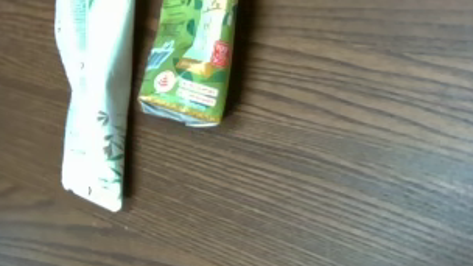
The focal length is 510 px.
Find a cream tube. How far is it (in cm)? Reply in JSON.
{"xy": [94, 5], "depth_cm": 35.5}
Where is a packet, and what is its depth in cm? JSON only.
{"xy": [184, 87], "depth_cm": 31.8}
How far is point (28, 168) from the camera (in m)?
0.445
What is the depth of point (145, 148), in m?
0.386
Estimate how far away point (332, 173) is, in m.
0.316
